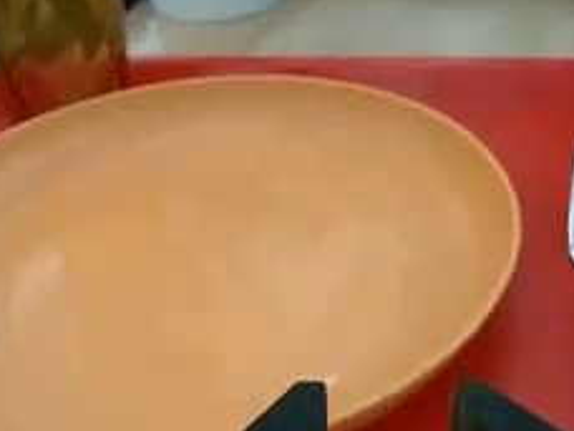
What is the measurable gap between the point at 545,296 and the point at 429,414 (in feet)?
0.257

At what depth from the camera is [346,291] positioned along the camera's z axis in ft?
1.073

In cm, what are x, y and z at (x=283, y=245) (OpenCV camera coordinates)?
(-0.2, 1.4, 35.9)

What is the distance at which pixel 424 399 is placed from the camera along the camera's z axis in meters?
0.274

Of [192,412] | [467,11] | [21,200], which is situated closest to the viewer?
[192,412]

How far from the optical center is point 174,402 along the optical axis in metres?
0.282

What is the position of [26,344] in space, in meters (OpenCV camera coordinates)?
(-0.100, 0.050, 0.314)

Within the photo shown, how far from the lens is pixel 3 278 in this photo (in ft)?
1.137

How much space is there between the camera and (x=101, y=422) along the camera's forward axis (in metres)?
0.274

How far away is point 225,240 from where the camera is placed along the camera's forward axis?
0.365 m

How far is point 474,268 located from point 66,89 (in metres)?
0.234

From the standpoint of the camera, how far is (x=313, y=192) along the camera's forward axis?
384 mm

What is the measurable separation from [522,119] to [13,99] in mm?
264

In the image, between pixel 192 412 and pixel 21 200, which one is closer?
pixel 192 412

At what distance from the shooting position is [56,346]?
31.3 centimetres

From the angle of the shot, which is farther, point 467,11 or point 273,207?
point 467,11

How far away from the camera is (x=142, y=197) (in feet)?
1.297

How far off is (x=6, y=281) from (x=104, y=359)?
0.230 ft

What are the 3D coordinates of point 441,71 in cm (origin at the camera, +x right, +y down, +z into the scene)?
(8.5, -7.8, 45.3)

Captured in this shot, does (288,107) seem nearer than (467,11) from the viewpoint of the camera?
Yes

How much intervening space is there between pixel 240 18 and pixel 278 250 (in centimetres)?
30.2

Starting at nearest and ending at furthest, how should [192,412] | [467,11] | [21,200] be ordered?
[192,412] < [21,200] < [467,11]

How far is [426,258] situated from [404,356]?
0.191ft
